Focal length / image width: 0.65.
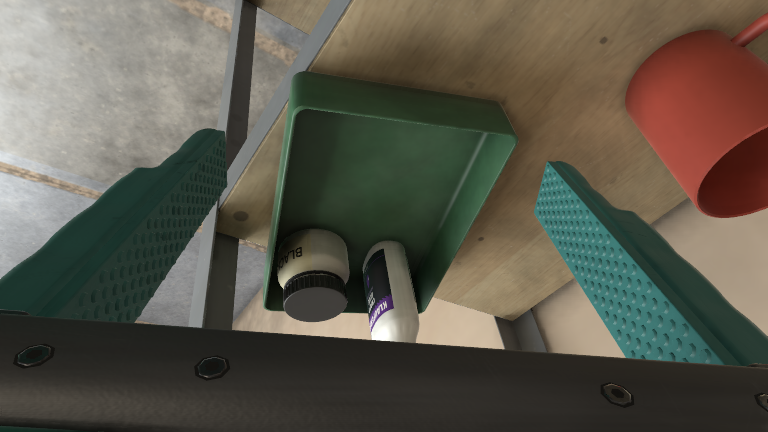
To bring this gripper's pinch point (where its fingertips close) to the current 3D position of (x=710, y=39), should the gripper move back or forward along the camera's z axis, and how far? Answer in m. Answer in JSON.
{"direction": "forward", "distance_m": 0.186}

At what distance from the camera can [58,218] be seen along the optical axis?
129.8 cm

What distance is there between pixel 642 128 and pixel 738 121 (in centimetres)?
9.1

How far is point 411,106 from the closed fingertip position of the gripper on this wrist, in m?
0.192

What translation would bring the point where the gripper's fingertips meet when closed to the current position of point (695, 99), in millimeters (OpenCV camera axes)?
(228, -68, 163)

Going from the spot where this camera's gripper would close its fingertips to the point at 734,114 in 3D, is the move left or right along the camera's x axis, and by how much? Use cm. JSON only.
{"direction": "right", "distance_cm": 23.8}

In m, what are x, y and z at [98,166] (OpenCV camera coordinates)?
(-0.676, -0.117, 1.197)

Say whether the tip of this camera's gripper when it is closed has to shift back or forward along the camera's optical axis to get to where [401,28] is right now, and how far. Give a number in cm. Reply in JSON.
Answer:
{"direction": "forward", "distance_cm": 16.6}

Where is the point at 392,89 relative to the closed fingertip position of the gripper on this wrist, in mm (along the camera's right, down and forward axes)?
(6, -82, 189)

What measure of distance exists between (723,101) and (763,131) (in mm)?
94

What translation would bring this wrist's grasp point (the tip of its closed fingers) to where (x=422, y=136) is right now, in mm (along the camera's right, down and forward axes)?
(33, -53, 239)

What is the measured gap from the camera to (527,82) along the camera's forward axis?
424mm

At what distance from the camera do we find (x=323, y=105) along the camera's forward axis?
358mm

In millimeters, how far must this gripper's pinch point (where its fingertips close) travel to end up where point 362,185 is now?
274

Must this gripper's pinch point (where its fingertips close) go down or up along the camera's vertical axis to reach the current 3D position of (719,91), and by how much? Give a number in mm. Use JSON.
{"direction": "up", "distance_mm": 71}

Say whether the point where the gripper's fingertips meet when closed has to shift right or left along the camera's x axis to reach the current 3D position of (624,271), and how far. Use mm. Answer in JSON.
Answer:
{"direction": "right", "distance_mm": 66}

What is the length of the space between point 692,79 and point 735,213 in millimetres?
112

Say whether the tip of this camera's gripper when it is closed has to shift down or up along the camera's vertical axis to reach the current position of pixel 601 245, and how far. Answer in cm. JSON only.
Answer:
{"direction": "down", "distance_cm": 2.7}

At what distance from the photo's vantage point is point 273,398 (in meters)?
0.067

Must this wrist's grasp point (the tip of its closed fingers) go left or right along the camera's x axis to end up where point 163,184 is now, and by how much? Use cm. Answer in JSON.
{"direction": "left", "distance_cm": 6.6}
